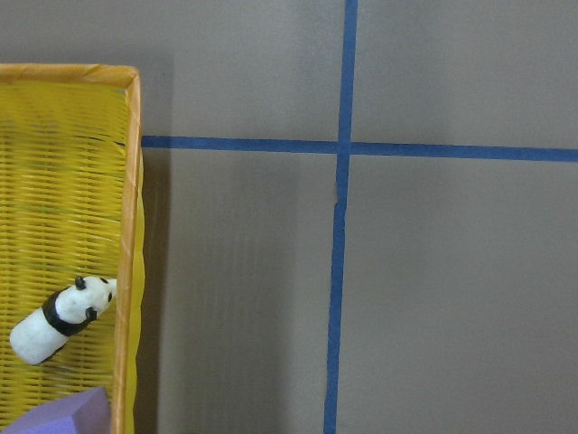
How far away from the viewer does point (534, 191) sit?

33.0 cm.

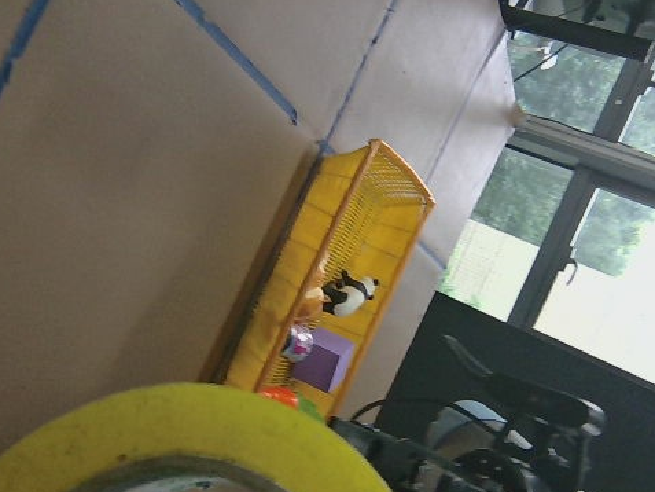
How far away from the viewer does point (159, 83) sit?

48.6 cm.

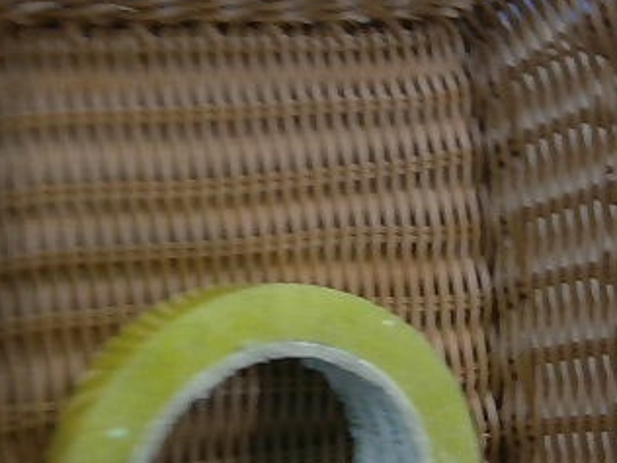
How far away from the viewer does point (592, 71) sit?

27.7 cm.

